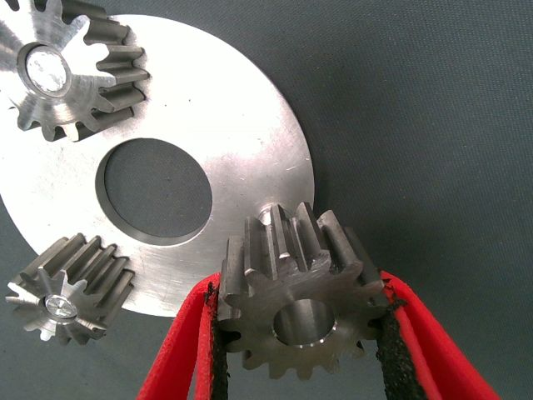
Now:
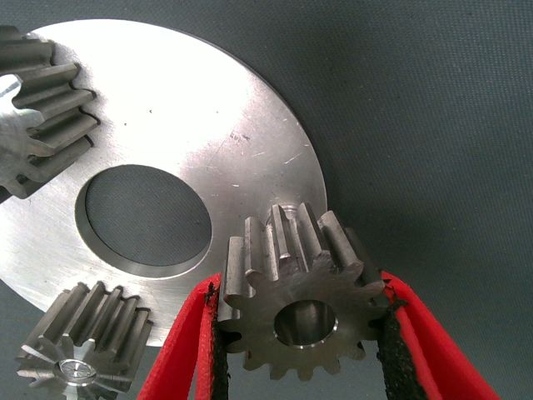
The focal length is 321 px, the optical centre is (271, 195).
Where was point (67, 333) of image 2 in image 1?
[64, 270]
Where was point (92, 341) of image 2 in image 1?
[85, 281]
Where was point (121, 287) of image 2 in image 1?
[115, 246]
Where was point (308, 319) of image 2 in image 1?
moved
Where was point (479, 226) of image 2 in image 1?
[432, 197]
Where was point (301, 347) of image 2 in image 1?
moved
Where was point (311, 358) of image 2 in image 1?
on the gripper
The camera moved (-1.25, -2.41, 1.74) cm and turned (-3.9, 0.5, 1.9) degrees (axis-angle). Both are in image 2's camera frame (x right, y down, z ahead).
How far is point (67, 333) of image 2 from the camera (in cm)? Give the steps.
In image 1: (64, 270)
Lens distortion: small
Corrected for the turn = (64, 270) rotated by (3.9, -0.5, -1.9) degrees = (65, 254)
Shift in y = 254 - 333 = -79 px
Pixels from centre = 254 - 195 = 59 px
Depth = (focal length * move down - pixels from centre * move ahead) / shift = (321 * (-2.41) - 59 * 1.74) / (-79) = (-773.61 - 102.66) / (-79) = -876.27 / (-79) = 11.1 cm
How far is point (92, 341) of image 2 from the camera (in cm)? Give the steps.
In image 1: (85, 281)
Lens distortion: small
Corrected for the turn = (85, 281) rotated by (3.9, -0.5, -1.9) degrees = (87, 264)
Shift in y = 264 - 341 = -77 px
Pixels from centre = 264 - 195 = 69 px
Depth = (focal length * move down - pixels from centre * move ahead) / shift = (321 * (-2.41) - 69 * 1.74) / (-77) = (-773.61 - 120.06) / (-77) = -893.67 / (-77) = 11.6 cm
